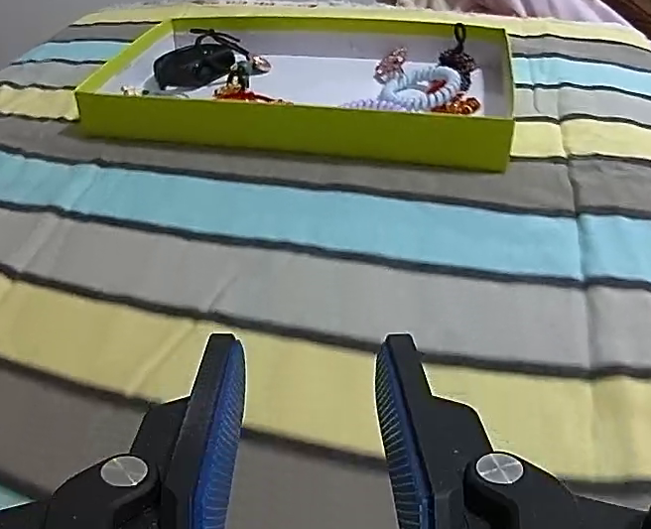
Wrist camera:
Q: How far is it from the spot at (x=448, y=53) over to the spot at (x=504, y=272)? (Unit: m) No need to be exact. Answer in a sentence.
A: The straight-line distance between the spot at (x=448, y=53) and the spot at (x=504, y=272) is 0.21 m.
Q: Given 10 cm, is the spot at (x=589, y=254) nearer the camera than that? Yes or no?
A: no
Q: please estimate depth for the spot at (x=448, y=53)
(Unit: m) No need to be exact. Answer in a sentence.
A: The estimated depth of the spot at (x=448, y=53) from the camera is 0.41 m.
